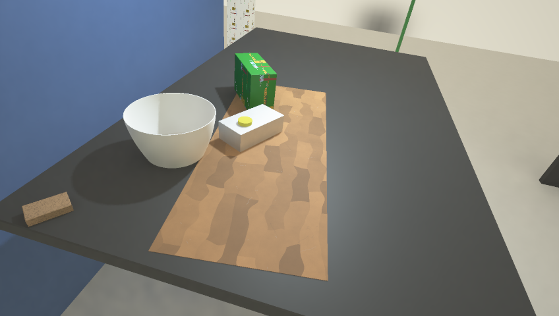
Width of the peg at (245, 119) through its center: 3 cm
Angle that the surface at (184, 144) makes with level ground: 79 deg
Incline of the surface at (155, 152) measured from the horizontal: 74 deg
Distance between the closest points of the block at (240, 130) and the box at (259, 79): 4 cm
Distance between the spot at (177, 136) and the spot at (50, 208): 23 cm
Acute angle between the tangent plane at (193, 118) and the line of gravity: 17 deg
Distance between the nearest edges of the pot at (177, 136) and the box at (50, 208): 14 cm
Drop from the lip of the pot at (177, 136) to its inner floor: 9 cm
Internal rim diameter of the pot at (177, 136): 18 cm
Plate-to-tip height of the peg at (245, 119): 1 cm
